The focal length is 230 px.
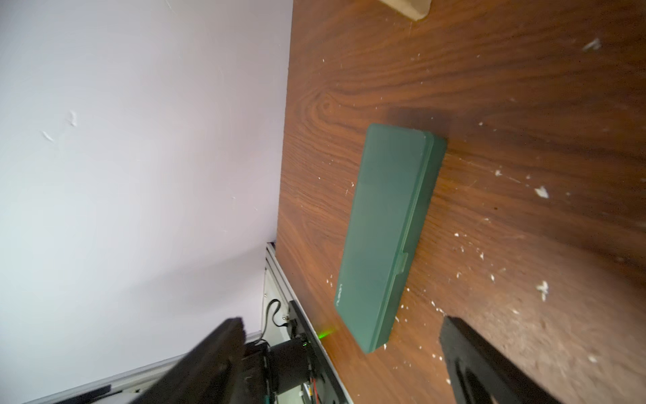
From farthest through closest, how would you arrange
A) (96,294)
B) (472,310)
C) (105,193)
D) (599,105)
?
(96,294), (105,193), (472,310), (599,105)

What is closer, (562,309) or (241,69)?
(562,309)

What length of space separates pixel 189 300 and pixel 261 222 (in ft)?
0.87

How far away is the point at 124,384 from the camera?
1.827 ft

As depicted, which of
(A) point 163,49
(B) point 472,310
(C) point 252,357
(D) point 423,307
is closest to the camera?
(B) point 472,310

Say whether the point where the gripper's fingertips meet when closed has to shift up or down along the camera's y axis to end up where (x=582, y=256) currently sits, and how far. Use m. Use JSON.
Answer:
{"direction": "up", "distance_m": 0.026}

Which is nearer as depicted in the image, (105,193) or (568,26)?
(568,26)

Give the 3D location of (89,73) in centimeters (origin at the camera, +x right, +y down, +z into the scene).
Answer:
(-40.0, -19.7, 36.7)

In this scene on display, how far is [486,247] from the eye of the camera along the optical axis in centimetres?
14.8

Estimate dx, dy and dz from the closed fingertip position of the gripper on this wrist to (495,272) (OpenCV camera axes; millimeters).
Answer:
(102, -10, 49)

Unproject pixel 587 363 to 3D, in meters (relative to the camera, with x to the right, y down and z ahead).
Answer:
(0.124, 0.073, 0.110)

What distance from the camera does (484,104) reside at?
147 millimetres

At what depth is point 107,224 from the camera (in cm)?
45.0

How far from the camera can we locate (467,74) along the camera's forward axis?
0.16 meters

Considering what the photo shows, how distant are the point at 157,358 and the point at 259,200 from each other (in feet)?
1.58

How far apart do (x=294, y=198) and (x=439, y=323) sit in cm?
32.0

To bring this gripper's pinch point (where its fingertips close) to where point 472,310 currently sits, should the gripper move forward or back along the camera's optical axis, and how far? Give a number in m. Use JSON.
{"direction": "forward", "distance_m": 0.061}

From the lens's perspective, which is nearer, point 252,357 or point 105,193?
point 252,357

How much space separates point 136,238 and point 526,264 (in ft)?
2.11

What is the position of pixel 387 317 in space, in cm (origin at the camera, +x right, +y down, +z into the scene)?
(4.9, 9.7, 20.6)

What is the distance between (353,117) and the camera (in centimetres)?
26.9

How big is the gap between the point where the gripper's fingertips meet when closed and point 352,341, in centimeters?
22.0

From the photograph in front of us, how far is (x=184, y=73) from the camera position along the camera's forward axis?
424 mm

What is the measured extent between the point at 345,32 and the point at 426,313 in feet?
1.00

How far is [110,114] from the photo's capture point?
39.6 centimetres

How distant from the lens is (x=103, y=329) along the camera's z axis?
20.22 inches

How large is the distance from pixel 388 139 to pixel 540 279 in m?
0.13
